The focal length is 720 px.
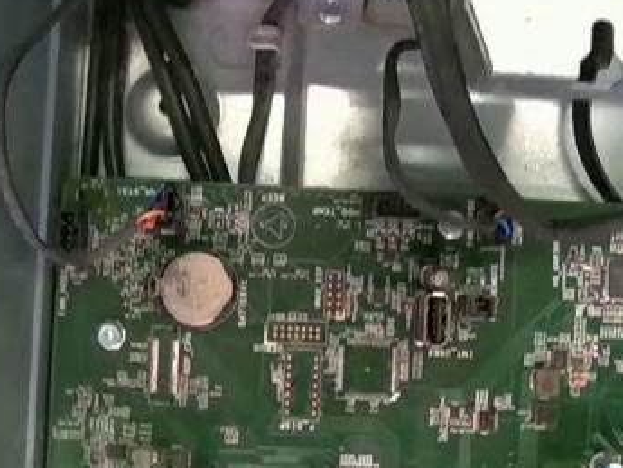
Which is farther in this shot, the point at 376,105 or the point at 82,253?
the point at 376,105

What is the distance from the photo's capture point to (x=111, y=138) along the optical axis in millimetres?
218

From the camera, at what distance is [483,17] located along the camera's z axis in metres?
0.126

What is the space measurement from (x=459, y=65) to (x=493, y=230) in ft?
0.258

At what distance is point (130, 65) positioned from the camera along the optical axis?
0.731 feet

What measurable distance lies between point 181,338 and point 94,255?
0.034m

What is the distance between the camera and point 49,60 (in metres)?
0.195

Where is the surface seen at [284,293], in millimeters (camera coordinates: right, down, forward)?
(-8, 17, 202)

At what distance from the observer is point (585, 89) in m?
0.131

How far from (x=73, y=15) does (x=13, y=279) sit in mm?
80

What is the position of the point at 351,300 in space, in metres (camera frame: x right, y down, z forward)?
(0.011, 0.019, 0.202)

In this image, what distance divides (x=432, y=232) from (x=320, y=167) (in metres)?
0.040

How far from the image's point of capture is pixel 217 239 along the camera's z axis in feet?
0.665

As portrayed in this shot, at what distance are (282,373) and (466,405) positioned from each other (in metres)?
0.053

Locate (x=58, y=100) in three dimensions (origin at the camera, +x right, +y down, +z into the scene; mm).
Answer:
(-71, -37, 203)

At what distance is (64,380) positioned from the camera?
7.79 inches

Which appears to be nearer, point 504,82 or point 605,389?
point 504,82

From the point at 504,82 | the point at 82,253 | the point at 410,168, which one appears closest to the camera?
the point at 504,82

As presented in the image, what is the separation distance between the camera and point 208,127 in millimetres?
216

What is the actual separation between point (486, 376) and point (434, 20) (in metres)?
0.107

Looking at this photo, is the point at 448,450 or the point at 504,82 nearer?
the point at 504,82

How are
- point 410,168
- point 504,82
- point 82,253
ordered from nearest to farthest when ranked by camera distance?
point 504,82 → point 82,253 → point 410,168

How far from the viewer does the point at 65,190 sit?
0.203 metres
